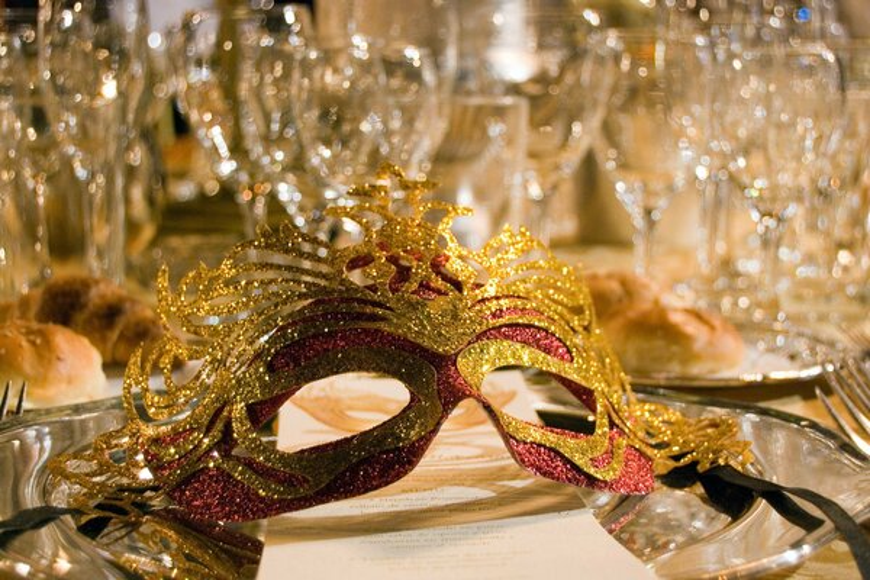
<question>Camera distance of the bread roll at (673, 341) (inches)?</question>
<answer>35.3 inches</answer>
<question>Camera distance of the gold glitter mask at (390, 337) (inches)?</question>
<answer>26.2 inches</answer>
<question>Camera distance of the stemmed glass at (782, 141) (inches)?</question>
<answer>39.2 inches</answer>
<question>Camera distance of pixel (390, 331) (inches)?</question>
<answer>26.2 inches</answer>
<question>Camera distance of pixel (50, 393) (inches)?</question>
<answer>32.0 inches</answer>
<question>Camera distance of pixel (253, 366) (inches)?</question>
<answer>26.1 inches</answer>
